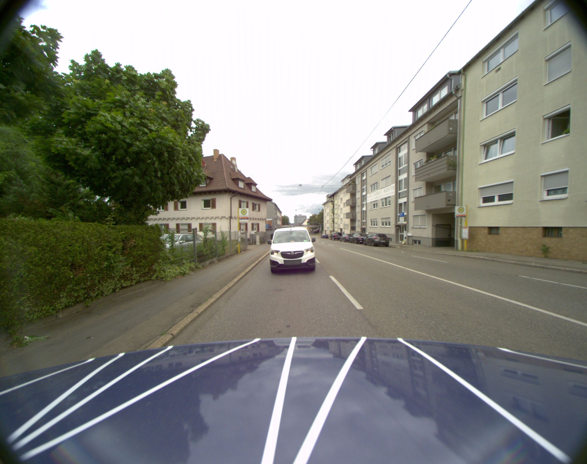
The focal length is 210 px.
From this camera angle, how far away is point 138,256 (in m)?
5.15

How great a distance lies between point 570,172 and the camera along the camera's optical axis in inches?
373

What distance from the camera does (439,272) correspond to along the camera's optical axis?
26.5ft

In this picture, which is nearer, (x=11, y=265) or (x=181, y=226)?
(x=11, y=265)

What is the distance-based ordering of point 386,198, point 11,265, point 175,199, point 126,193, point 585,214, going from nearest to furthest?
point 11,265 → point 126,193 → point 175,199 → point 585,214 → point 386,198

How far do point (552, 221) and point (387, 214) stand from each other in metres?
17.9

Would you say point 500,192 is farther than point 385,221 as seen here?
No

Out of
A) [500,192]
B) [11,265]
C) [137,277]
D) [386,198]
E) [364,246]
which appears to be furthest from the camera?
[386,198]

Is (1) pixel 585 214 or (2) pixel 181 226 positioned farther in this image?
(2) pixel 181 226

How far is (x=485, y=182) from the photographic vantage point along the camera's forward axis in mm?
13629

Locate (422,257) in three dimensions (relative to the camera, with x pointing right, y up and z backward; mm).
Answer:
(8262, -1498, -13299)

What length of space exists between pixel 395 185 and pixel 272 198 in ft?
58.4

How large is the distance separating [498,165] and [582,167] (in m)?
3.91

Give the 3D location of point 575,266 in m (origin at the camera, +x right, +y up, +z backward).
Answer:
(12.08, -1.38, -8.87)

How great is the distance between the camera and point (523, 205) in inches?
448

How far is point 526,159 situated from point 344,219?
39.3 metres

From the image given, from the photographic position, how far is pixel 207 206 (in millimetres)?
26801

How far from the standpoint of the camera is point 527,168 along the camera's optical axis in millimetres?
11217

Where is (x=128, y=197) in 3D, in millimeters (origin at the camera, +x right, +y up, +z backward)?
(-3896, 865, -4829)

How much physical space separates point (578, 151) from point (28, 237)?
18.1 meters

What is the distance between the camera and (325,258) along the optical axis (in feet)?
41.7

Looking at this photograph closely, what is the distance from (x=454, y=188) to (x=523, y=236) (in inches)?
278

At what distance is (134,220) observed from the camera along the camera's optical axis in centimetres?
561
